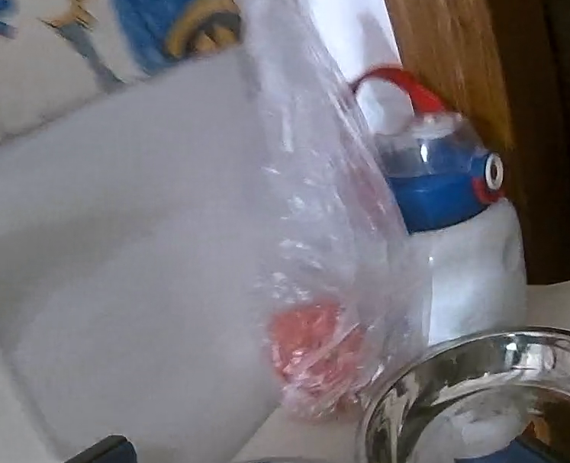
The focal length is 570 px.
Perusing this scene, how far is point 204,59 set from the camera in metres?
0.358

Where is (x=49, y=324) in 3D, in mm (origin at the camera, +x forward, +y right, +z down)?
(272, -120, 45)

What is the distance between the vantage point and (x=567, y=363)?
0.973 ft

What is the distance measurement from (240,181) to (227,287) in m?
0.071

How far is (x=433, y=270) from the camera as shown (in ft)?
1.102

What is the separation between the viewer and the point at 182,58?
1.128ft

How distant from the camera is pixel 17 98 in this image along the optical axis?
0.258 meters

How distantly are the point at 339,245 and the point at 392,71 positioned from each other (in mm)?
143

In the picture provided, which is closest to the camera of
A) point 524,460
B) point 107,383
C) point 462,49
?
point 524,460

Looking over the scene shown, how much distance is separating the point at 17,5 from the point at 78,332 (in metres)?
0.175

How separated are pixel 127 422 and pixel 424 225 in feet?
0.688

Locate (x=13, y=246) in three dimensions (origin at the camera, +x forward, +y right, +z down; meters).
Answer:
(0.257, -0.133, 0.004)

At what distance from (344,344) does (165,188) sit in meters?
0.141

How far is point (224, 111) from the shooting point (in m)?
0.371

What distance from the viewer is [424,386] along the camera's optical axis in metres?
0.318

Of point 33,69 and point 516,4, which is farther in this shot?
point 516,4

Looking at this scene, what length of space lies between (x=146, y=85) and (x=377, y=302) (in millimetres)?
186

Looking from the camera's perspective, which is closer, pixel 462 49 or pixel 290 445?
pixel 290 445

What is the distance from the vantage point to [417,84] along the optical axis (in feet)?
1.267

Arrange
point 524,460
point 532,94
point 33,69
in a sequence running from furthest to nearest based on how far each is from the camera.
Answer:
point 532,94 → point 33,69 → point 524,460

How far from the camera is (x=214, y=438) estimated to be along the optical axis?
0.351 metres

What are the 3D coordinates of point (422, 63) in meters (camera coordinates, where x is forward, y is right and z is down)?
(0.418, 0.103, -0.131)

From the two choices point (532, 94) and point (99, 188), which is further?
point (532, 94)
